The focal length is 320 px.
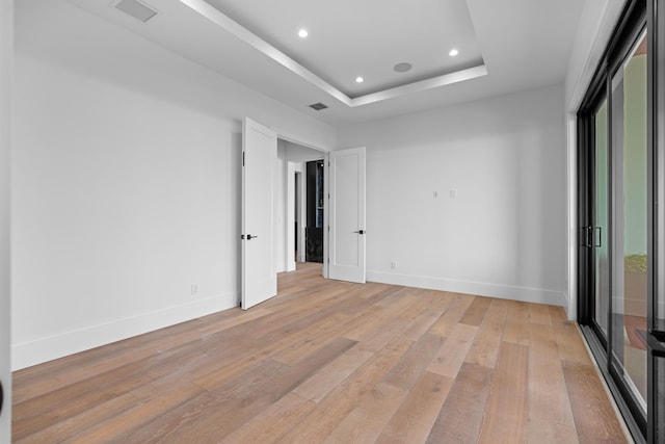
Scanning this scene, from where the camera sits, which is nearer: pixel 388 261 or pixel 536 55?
pixel 536 55

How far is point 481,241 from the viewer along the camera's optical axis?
4.60 metres

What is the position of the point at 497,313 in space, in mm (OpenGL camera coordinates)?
(1926, -1069, -3742)

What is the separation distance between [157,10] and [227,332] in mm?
2873

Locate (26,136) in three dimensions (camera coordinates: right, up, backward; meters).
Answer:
(-2.24, 0.62, -2.35)

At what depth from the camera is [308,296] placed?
177 inches

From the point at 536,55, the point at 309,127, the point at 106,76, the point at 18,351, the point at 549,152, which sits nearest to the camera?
the point at 18,351

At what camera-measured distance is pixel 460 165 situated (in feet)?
15.5

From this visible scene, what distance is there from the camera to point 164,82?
3.24 metres

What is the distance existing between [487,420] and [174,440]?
168 cm

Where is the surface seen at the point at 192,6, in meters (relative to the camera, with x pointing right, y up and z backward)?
(-1.12, 1.73, -2.58)

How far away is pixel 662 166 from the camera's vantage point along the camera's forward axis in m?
1.28

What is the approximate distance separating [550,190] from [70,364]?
17.3ft

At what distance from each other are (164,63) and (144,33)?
0.31 m

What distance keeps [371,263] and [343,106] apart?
2.64 metres

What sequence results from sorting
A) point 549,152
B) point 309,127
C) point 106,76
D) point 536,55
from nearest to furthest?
point 106,76 → point 536,55 → point 549,152 → point 309,127

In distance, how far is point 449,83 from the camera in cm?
405

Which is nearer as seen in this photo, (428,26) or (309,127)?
(428,26)

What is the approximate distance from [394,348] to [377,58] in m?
3.21

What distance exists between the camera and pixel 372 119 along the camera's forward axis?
5.49 meters

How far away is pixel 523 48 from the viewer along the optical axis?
127 inches

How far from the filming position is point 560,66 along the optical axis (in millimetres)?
3580

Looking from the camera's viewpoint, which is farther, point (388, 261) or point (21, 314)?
point (388, 261)
